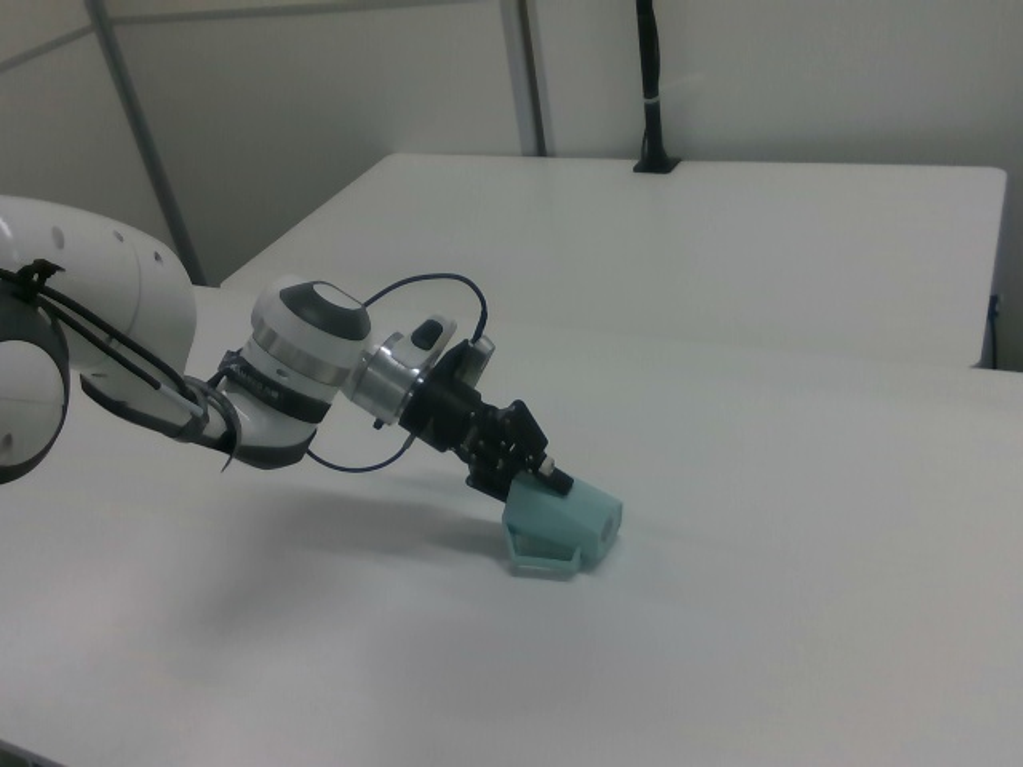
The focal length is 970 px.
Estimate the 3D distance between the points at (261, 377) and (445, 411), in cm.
18.4
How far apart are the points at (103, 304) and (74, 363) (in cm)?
5.2
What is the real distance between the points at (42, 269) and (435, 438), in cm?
44.7
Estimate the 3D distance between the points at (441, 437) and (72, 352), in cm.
39.9
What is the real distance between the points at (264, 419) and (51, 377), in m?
0.345
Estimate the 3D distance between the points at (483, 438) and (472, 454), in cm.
2.8
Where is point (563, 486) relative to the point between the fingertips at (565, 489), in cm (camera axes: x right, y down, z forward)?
-0.2, -0.5, -1.2
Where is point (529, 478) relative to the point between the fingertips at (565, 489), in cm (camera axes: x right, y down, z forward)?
-3.6, -1.1, 0.2
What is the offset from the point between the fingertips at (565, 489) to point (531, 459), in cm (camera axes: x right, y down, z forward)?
-3.5, -3.3, -2.4
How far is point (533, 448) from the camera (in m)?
0.956
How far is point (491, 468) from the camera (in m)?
0.991
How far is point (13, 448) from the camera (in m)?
0.517
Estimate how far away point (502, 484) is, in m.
1.006
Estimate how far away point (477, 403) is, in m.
0.968
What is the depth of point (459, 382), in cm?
98.3
